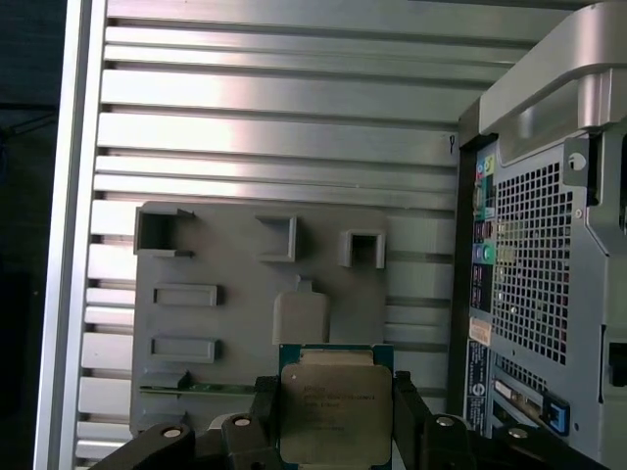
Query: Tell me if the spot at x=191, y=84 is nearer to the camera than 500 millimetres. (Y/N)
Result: Y
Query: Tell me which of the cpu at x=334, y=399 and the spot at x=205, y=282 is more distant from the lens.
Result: the spot at x=205, y=282
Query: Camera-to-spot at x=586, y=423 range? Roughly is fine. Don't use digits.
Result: one hundred eighty-three millimetres
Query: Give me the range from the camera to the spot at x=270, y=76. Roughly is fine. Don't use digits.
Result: three hundred fifty-two millimetres
